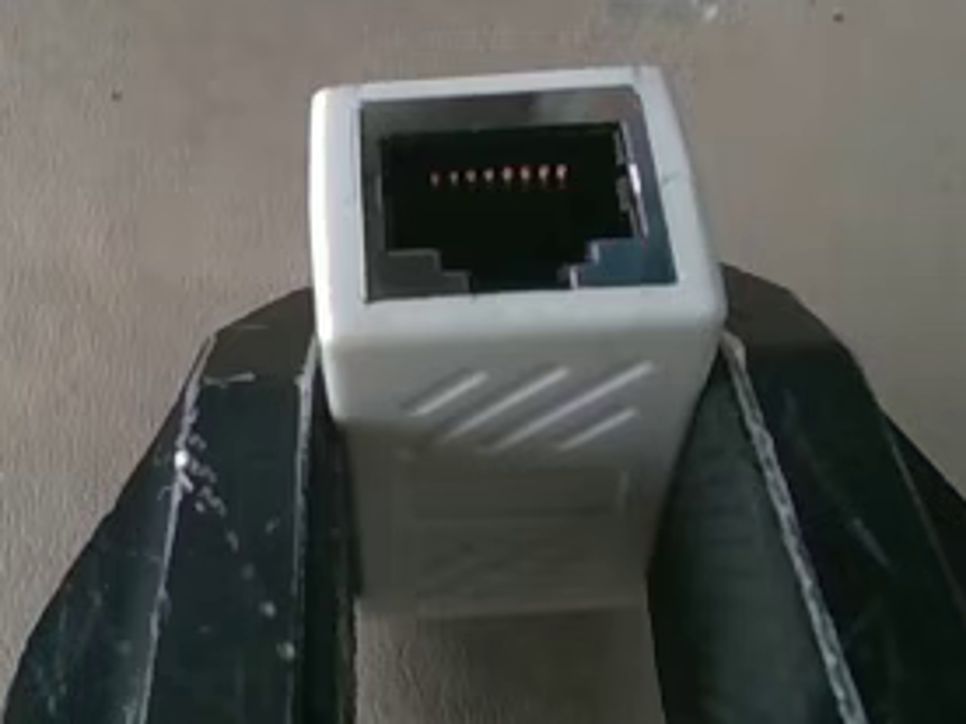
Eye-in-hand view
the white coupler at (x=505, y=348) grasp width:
2.0 cm
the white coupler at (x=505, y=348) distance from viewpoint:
6.9 cm
